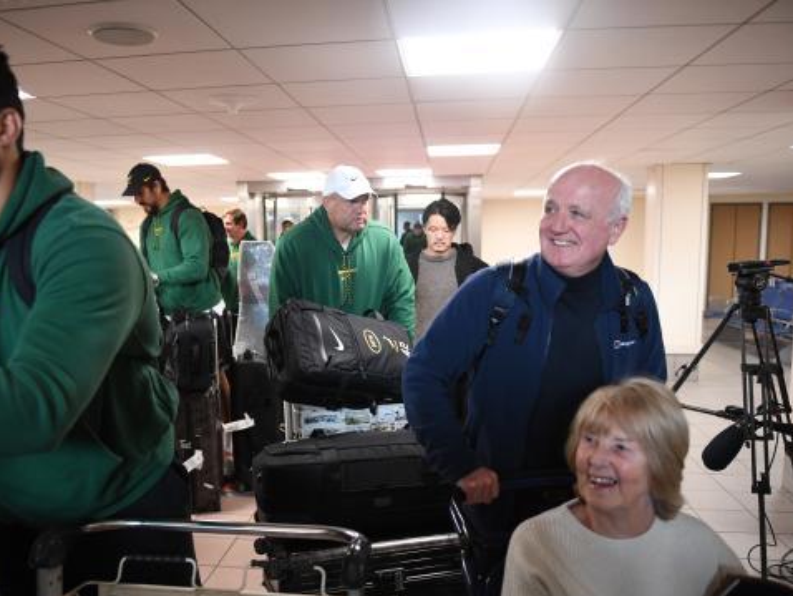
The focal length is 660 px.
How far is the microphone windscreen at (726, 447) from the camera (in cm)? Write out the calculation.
Endpoints: (742, 425), (706, 468)
Physical span ≈ 25.4 cm
Span in pixels = sqrt((742 - 706)^2 + (468 - 425)^2) = 56 px
Depth = focal length * physical span / span in pixels = 660 * 25.4 / 56 = 299.4 cm
